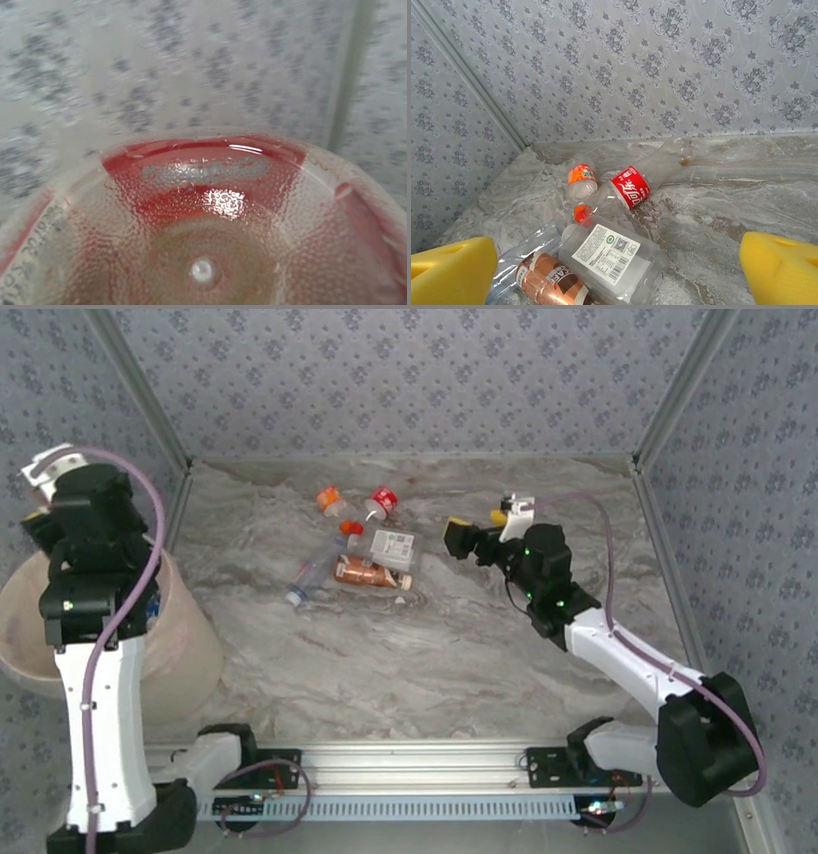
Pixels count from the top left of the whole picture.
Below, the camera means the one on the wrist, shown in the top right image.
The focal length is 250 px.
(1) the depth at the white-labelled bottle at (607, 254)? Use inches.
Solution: 12.9 inches
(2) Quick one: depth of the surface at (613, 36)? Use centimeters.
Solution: 47.9 centimeters
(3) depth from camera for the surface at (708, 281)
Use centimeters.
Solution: 30.3 centimeters
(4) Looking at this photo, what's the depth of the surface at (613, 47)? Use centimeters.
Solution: 49.6 centimeters
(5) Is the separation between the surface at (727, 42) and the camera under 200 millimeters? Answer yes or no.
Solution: no
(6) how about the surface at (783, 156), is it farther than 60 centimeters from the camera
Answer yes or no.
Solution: no
